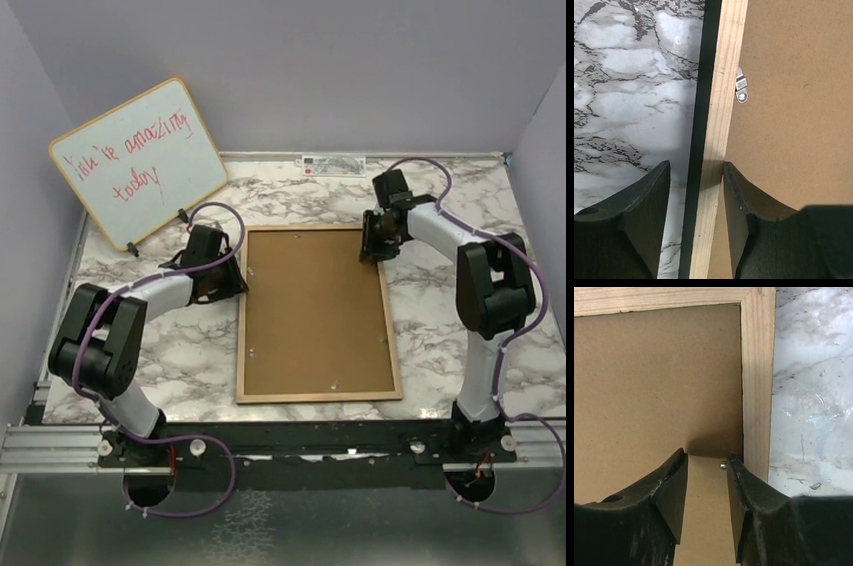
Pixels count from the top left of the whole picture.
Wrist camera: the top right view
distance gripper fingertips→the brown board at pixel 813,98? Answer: 4.0in
